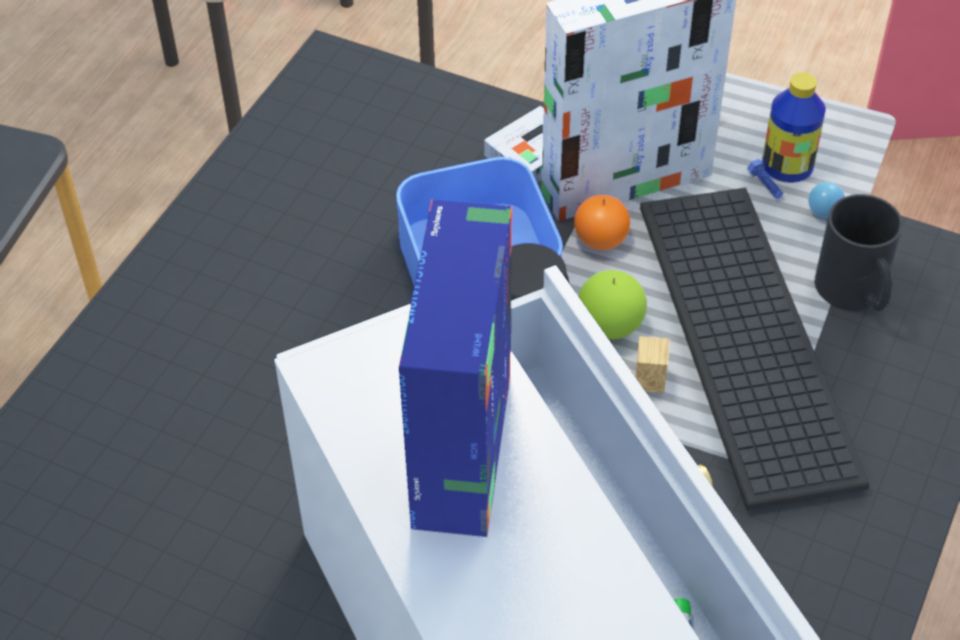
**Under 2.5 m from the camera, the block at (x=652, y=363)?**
yes

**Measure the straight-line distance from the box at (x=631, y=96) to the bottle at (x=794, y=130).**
0.2 m

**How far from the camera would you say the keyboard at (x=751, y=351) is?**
1.8 m

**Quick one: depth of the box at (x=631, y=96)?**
1.8 m

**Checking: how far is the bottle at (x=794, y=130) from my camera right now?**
1.9 m

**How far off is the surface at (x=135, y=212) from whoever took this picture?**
3.0 m

